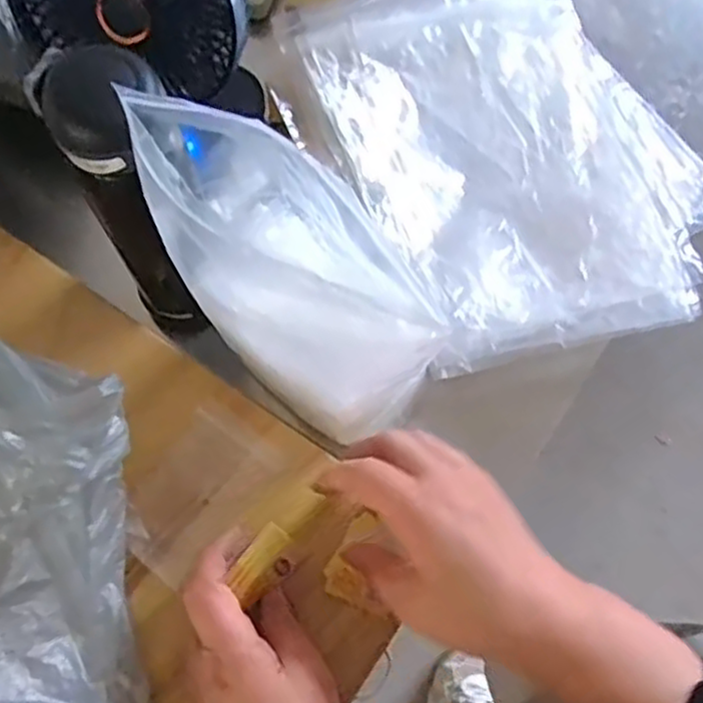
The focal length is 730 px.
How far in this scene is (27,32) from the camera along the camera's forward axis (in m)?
0.493

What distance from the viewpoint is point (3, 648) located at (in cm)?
35.5

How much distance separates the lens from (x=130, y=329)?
48.5 cm

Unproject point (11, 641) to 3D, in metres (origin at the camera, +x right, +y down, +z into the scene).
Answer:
(-0.168, 0.144, 0.358)

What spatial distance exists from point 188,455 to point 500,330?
22.0 cm

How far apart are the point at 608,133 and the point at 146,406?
0.406 meters

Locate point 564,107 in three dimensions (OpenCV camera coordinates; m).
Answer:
(0.169, -0.194, 0.582)

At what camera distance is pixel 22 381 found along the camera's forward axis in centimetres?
38.8

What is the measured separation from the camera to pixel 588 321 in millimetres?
496

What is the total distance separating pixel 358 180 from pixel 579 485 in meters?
0.578

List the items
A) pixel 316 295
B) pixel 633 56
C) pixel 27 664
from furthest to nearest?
1. pixel 633 56
2. pixel 27 664
3. pixel 316 295

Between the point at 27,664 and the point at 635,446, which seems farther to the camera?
the point at 635,446

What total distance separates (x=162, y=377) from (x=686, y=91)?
49.8 cm

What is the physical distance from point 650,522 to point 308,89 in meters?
0.706

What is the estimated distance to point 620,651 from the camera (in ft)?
1.068

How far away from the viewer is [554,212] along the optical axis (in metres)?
0.547

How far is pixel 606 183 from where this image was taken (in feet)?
1.809

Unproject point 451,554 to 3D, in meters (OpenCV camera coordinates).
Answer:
(0.047, 0.096, 0.343)

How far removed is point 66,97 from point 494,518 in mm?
292

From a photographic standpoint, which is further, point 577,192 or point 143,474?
point 577,192

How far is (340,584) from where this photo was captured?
41.5 cm

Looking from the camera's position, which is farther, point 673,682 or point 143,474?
point 143,474

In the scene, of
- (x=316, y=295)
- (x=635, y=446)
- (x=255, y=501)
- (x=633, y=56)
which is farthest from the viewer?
(x=635, y=446)
